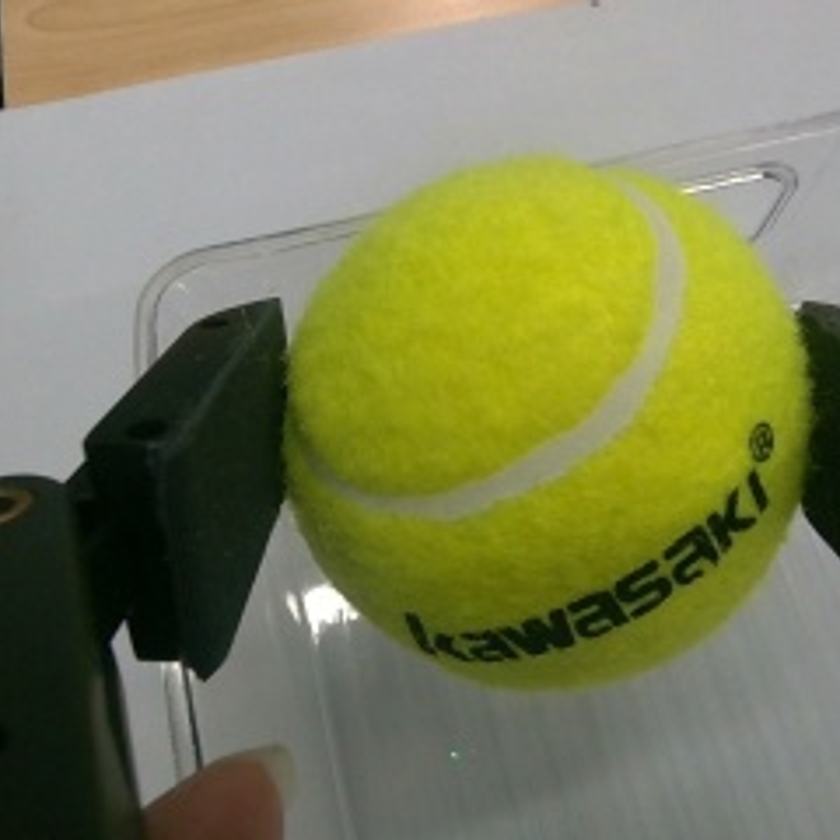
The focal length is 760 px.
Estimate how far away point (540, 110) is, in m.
0.231
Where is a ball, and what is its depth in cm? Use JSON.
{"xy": [544, 421], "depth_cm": 6.3}
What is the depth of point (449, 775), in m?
0.154
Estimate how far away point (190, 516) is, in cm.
7.1
